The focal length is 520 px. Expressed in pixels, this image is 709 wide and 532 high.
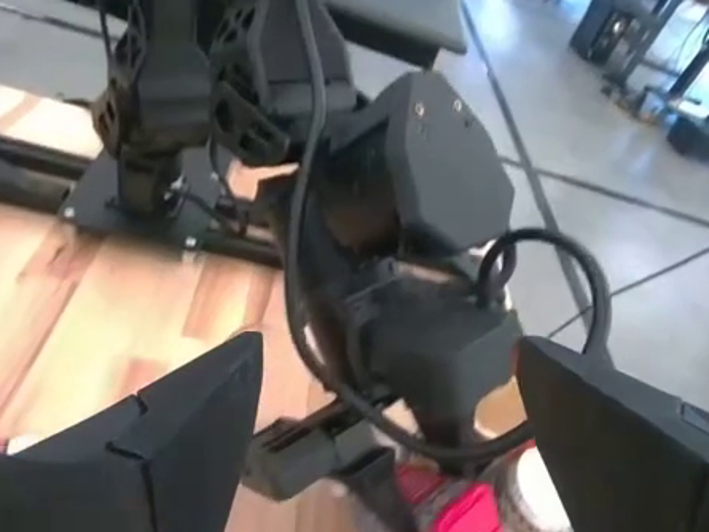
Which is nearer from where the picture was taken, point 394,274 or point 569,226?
point 394,274

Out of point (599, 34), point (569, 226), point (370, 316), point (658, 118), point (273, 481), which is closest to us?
point (273, 481)

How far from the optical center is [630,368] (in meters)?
1.878

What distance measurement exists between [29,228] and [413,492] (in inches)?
15.72

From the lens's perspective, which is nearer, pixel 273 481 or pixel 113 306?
pixel 273 481

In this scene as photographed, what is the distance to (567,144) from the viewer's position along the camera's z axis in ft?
10.390

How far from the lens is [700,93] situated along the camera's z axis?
153.16 inches

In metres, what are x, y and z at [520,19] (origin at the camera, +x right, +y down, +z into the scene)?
(1.583, -2.352, 4.901)

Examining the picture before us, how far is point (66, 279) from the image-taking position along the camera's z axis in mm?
432

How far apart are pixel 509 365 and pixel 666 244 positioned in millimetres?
2852

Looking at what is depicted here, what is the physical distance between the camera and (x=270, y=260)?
50.9 cm

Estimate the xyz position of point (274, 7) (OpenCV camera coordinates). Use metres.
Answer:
(-0.039, -0.127, 0.252)

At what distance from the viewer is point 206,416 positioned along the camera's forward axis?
0.247ft

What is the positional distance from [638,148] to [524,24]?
2059 millimetres

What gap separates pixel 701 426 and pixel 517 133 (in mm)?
3227

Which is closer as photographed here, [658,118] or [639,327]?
[639,327]

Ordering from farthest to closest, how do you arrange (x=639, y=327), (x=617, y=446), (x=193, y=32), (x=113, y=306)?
(x=639, y=327)
(x=113, y=306)
(x=193, y=32)
(x=617, y=446)

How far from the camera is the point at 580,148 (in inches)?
124.61

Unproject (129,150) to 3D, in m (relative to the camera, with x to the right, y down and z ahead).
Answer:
(-0.184, -0.094, 0.420)

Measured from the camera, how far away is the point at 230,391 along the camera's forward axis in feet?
0.278

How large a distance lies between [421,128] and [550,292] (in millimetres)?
2043

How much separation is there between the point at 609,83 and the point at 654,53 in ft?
1.370

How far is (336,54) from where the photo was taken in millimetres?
274
